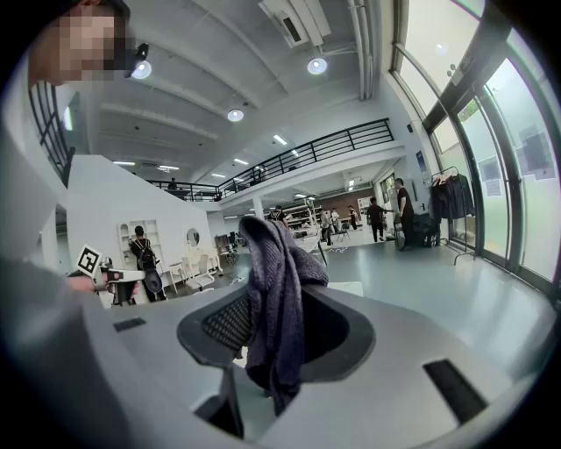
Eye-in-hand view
The z-distance from the camera to the spot at pixel (219, 151) is 21 feet.
Of the spot at pixel (342, 203) and the spot at pixel (161, 253), the one nearer the lens is the spot at pixel (161, 253).
From where the picture was taken, the spot at pixel (168, 243) is about 10 feet away.
